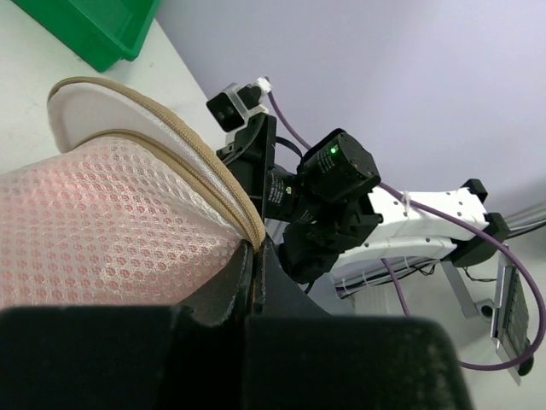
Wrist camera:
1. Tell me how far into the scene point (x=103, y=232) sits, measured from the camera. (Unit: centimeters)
13.4
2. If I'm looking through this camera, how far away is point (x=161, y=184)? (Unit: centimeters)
13.9
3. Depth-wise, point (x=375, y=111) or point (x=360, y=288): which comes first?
point (x=375, y=111)
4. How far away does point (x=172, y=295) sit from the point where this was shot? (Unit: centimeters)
13.2
